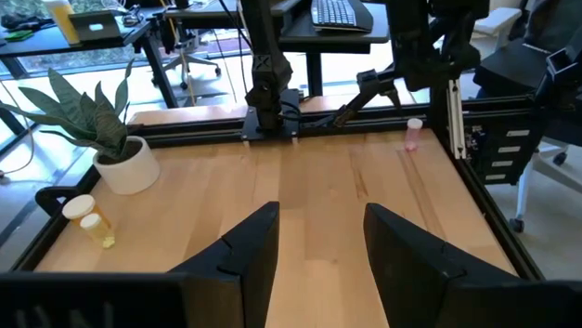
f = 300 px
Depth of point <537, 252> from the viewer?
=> About 1302 mm.
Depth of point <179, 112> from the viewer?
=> About 822 mm.
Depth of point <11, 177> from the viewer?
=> About 2163 mm.
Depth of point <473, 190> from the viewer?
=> About 509 mm.
